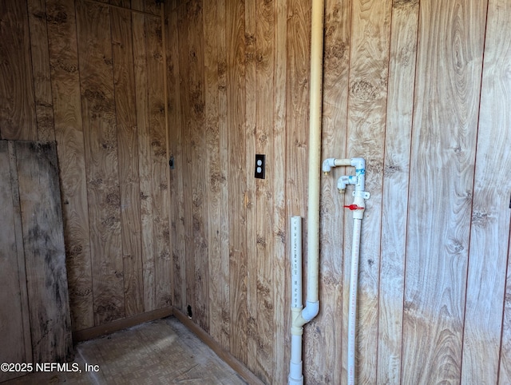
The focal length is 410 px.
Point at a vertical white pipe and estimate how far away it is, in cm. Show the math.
Pixel: (296, 262)
Edges: (295, 216), (296, 307)
Size in pixels = sqrt((296 - 295)**2 + (307 - 216)**2) = 91 px
Physical size ~ 40.6 cm
Depth = focal length * physical size / size in pixels = 410 * 40.6 / 91 = 182.9 cm
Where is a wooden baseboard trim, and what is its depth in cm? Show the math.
Pixel: (120, 324)
Edges: (73, 338), (172, 310)
Size in pixels = sqrt((172 - 73)**2 + (338 - 310)**2) = 103 px
Physical size ~ 69.6 cm
Depth = focal length * physical size / size in pixels = 410 * 69.6 / 103 = 277.0 cm
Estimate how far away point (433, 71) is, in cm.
142.0
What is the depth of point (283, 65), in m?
1.86
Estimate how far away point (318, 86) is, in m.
1.69
